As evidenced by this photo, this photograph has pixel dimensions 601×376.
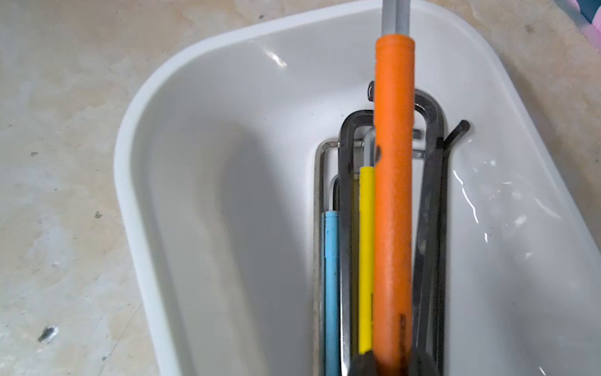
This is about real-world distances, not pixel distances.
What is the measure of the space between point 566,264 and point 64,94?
10.36 inches

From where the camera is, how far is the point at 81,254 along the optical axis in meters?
0.198

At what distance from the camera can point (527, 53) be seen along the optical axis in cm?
23.1

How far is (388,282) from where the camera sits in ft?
0.258

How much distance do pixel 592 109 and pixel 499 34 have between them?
86 mm

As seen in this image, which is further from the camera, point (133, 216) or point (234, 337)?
point (234, 337)

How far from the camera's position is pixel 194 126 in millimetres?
174

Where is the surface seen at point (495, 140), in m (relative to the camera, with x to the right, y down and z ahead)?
(0.096, -0.022, 0.158)

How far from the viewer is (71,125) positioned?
21.4 centimetres

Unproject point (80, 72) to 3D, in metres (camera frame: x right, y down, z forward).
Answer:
(-0.115, -0.059, 0.221)

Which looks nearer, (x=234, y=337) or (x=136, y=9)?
(x=234, y=337)

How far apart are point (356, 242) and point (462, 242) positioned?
0.204 feet

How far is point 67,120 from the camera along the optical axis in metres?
0.215

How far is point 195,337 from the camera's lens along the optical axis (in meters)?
0.139

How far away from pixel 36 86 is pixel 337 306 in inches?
7.53

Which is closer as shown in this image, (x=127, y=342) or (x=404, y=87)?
(x=404, y=87)

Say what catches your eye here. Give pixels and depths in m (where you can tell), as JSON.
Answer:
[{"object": "orange-sleeved hex key", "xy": [394, 191]}, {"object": "white storage box", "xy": [133, 168], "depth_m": 0.144}]

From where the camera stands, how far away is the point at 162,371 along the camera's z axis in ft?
0.408
